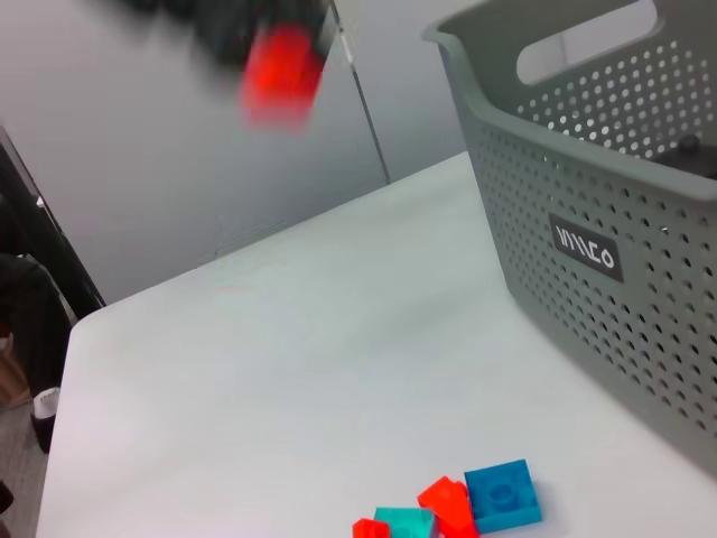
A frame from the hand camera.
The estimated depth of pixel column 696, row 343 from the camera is 27 cm.
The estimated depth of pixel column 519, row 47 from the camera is 44 cm.
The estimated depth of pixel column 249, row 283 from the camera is 63 cm.
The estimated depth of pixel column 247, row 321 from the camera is 57 cm.
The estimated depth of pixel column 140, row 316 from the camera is 65 cm.
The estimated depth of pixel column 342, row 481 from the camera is 38 cm.
